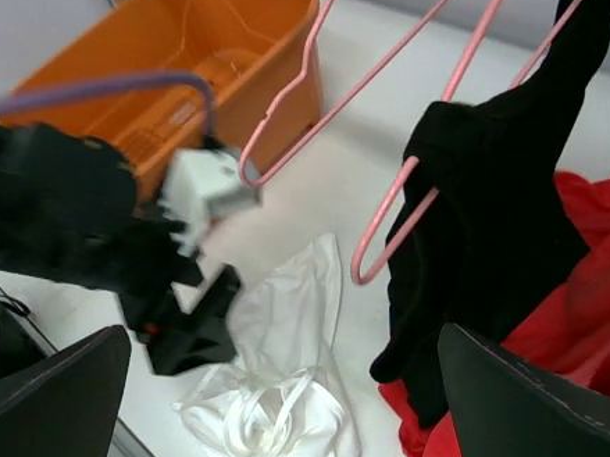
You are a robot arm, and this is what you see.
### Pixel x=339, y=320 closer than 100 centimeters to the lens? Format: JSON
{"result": true}

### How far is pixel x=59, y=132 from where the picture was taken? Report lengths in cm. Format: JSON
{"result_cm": 28.0}

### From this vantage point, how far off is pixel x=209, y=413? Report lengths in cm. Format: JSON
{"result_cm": 52.1}

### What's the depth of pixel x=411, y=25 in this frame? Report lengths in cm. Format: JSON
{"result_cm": 85.3}

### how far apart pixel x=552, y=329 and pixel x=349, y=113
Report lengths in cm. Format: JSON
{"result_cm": 41.5}

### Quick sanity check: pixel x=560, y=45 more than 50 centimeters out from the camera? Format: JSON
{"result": false}

